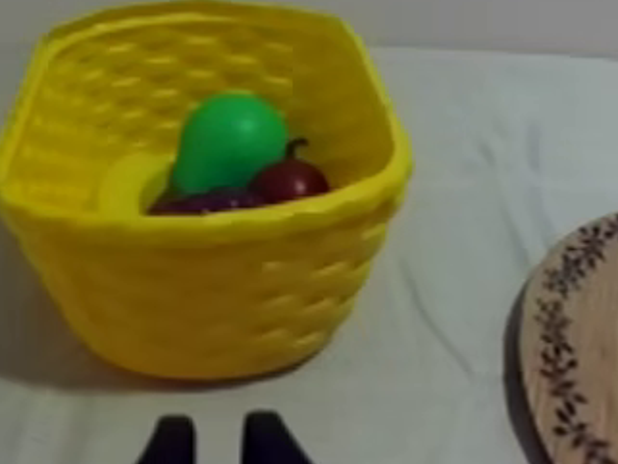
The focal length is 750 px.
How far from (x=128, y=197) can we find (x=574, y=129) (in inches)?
13.83

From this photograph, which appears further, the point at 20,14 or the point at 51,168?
the point at 20,14

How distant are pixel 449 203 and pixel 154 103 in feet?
0.671

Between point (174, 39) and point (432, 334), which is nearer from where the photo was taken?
point (432, 334)

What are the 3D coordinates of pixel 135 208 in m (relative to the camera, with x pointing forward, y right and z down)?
(0.455, -0.107, -0.015)

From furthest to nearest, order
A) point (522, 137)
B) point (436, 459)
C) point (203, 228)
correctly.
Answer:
point (522, 137), point (436, 459), point (203, 228)

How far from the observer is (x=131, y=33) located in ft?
1.497

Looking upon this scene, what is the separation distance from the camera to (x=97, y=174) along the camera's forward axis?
18.08 inches

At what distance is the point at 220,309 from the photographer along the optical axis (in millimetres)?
313

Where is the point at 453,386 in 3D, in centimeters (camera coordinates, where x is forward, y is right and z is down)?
(36.1, 7.3, 7.5)

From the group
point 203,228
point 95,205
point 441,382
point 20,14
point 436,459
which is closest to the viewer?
point 203,228

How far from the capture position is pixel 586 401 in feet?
1.122

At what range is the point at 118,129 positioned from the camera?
47.6 cm

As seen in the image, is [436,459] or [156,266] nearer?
[156,266]

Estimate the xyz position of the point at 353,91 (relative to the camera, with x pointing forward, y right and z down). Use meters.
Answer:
(0.403, 0.025, -0.076)

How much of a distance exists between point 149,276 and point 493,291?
0.690 feet

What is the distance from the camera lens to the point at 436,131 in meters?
0.560

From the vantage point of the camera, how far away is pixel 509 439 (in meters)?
0.333

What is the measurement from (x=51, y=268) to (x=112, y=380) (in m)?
0.078

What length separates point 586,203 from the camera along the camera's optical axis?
48.8cm

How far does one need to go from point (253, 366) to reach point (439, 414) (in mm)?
93

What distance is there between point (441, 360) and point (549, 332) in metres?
0.062

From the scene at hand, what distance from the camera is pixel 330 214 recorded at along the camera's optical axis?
0.975 ft
